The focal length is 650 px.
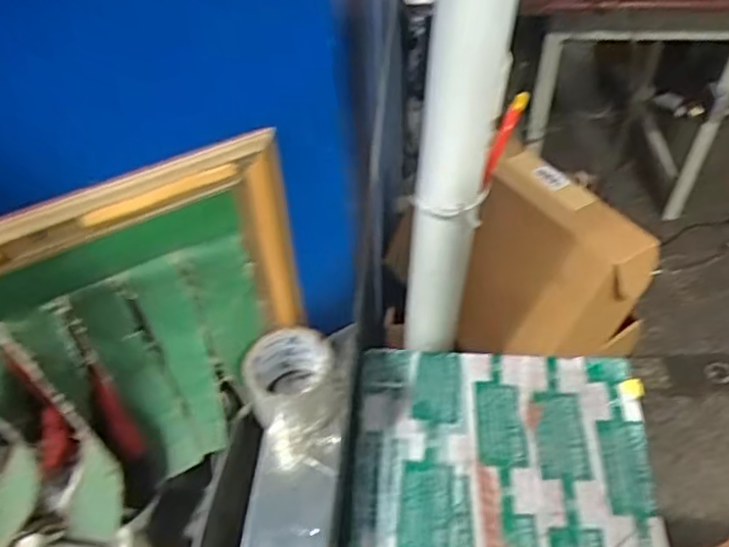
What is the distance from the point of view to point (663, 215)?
75.48 inches

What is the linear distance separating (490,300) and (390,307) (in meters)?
0.273

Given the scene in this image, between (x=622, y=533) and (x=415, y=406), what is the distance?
0.248m

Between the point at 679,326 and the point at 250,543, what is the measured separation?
1.390 m

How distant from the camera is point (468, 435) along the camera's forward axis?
2.386 ft

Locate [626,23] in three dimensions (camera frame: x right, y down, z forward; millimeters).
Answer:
(586, -559, 1460)

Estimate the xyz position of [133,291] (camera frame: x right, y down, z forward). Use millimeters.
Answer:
(-198, 15, 558)

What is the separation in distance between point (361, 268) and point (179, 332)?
0.606 meters

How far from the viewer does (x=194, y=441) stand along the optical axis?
0.628 meters

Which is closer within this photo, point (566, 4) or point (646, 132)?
point (566, 4)

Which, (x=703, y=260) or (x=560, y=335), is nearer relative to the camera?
(x=560, y=335)

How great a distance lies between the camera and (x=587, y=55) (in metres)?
2.056

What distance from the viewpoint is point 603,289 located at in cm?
82.8

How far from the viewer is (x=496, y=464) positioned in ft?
2.315

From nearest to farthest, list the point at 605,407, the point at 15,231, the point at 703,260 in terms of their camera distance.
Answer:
the point at 15,231 → the point at 605,407 → the point at 703,260

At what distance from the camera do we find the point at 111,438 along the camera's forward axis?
0.621m

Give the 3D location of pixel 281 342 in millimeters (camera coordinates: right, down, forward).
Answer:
(-85, 70, 667)

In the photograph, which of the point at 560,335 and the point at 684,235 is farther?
the point at 684,235

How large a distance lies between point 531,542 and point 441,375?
0.208 meters

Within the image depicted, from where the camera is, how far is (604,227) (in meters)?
0.884

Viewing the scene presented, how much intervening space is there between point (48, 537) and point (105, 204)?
0.917 ft

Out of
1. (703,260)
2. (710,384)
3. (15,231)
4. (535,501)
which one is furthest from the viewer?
(703,260)

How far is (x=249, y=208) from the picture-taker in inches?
22.12
